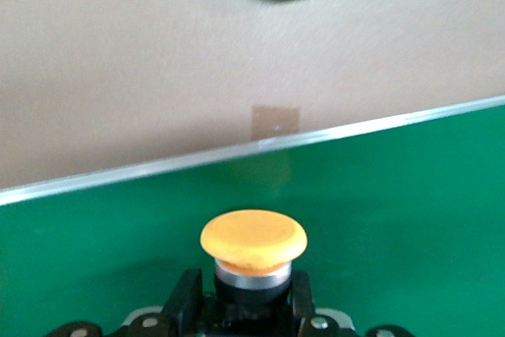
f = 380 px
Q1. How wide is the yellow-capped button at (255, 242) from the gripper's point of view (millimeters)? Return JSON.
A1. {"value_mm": 38}

